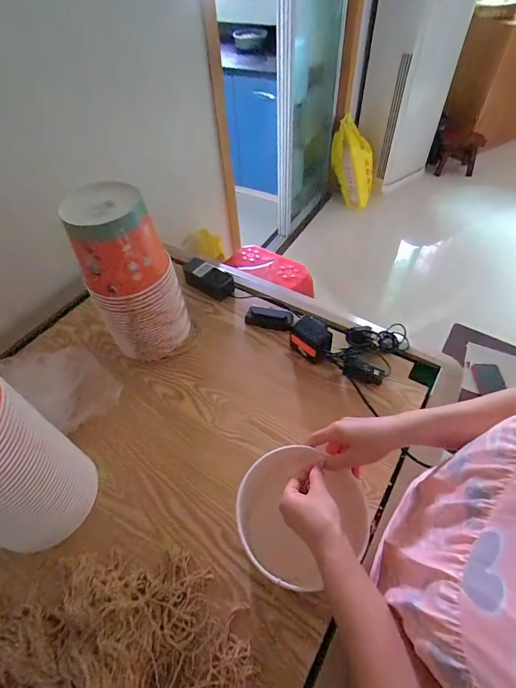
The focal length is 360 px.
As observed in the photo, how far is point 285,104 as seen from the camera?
1.947 metres

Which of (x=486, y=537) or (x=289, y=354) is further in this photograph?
(x=289, y=354)

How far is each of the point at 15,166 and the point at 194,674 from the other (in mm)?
1349

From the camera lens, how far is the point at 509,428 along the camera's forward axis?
311 millimetres

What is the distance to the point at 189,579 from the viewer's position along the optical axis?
19.57 inches

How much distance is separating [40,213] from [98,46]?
534mm

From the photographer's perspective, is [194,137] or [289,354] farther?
[194,137]

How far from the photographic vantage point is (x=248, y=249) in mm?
1244

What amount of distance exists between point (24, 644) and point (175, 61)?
1.354m

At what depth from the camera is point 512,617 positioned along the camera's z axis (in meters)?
0.220

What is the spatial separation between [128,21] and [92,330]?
0.836 meters

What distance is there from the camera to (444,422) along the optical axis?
426 millimetres

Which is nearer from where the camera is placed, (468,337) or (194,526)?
(194,526)

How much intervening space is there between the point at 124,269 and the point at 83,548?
1.420ft

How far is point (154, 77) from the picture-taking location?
3.682ft

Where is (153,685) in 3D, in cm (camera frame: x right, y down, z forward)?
(-12.1, 39.5, 40.8)

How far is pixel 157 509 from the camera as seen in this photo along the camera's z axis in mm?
567

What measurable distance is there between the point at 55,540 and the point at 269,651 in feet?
1.128

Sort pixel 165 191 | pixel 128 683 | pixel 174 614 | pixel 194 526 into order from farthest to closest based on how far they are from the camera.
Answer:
pixel 165 191, pixel 194 526, pixel 174 614, pixel 128 683

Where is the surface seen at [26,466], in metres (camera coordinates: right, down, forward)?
(-0.300, 0.159, 0.460)

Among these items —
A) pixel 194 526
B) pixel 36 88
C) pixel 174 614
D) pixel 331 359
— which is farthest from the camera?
pixel 36 88

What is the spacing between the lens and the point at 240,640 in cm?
46.1

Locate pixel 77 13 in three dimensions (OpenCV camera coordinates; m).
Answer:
(-0.479, -0.877, 0.954)
